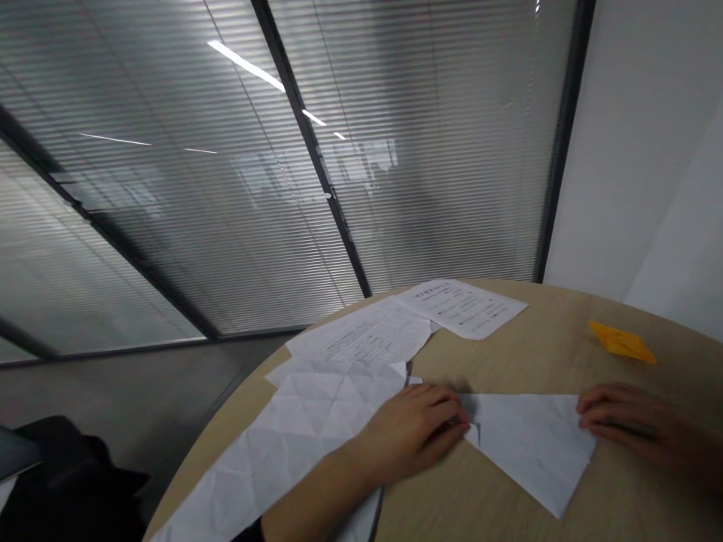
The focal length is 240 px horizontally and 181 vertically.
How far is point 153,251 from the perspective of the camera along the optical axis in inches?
62.88

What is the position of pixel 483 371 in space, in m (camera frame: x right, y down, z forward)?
(0.202, 0.226, 0.370)

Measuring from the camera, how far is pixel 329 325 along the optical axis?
625mm

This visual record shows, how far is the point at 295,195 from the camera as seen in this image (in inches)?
48.66

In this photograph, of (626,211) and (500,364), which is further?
(626,211)

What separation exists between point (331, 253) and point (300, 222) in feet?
0.985

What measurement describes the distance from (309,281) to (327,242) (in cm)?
34.9

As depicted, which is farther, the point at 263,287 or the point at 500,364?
the point at 263,287

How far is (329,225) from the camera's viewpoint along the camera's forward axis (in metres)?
1.362

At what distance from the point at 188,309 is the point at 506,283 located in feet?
6.288

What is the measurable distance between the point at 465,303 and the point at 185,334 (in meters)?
2.065

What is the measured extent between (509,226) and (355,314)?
119.7 centimetres

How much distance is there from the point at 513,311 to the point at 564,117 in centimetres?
119.1

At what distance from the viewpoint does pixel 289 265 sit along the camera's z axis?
1.575m

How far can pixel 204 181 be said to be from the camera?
1.271m

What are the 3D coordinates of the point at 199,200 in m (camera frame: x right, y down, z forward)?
(-0.735, -0.442, 1.335)

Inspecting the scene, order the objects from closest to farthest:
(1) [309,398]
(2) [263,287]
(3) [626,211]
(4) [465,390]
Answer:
(4) [465,390] → (1) [309,398] → (3) [626,211] → (2) [263,287]

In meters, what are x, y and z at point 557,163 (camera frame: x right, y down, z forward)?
(0.925, -0.687, 0.975)

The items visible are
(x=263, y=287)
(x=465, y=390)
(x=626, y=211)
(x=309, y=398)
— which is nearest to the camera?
(x=465, y=390)

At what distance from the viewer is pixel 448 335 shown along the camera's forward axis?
475 millimetres

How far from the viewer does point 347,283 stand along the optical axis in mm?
1615

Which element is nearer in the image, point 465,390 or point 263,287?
point 465,390

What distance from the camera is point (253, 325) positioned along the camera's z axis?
1.870m
